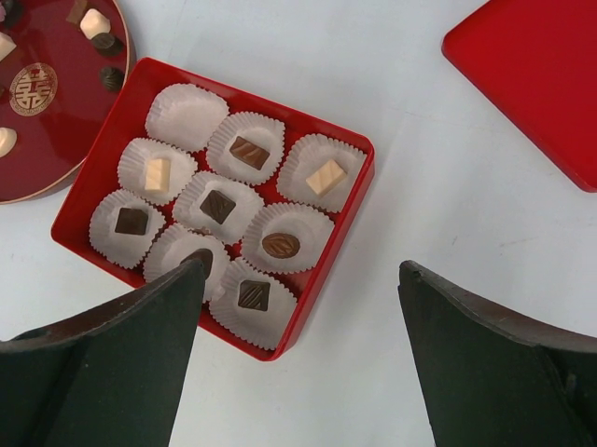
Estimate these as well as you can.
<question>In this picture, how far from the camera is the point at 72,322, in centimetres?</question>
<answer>8.5 cm</answer>
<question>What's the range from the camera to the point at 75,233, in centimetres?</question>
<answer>35.8 cm</answer>
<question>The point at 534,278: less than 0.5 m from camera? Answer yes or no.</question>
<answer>Yes</answer>
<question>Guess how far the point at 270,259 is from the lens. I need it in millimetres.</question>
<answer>342 mm</answer>
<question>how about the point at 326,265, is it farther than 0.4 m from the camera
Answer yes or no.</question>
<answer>No</answer>
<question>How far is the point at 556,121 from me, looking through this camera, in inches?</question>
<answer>12.5 in</answer>
